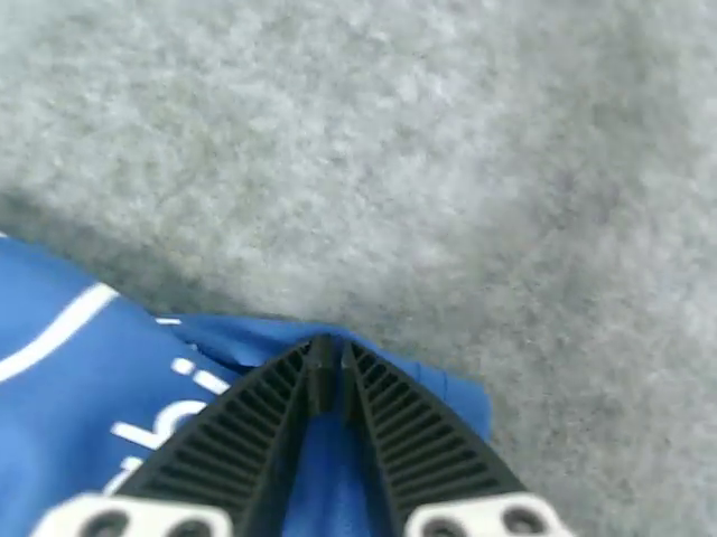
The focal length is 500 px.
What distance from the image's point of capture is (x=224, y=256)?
0.390 feet

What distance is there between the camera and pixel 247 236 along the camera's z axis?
119 mm

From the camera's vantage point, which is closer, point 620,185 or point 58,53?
point 58,53

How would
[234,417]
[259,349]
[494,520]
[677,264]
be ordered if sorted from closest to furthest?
[494,520] → [234,417] → [259,349] → [677,264]

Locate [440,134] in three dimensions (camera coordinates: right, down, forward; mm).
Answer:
(18, -33, 125)

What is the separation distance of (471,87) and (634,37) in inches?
1.84

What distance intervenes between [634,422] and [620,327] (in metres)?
0.03

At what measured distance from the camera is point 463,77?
125mm

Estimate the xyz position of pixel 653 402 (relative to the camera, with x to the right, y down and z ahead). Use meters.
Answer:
(0.079, 0.037, 0.141)

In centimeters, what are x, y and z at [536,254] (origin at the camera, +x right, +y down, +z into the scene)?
(4.3, -0.4, 13.2)

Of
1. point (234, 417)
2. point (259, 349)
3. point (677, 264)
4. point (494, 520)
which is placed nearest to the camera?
point (494, 520)

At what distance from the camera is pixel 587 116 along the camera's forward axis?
0.431 feet

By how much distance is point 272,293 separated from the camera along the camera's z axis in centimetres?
12.2

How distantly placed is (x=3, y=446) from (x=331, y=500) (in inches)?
2.60

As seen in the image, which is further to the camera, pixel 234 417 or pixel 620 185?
pixel 620 185

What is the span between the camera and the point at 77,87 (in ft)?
0.36

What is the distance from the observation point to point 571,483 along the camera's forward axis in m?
0.14

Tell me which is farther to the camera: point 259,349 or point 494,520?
point 259,349

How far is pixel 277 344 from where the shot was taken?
119 millimetres

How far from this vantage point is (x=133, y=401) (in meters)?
0.10

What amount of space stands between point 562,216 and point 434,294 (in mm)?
40

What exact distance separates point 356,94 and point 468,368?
2.93 inches
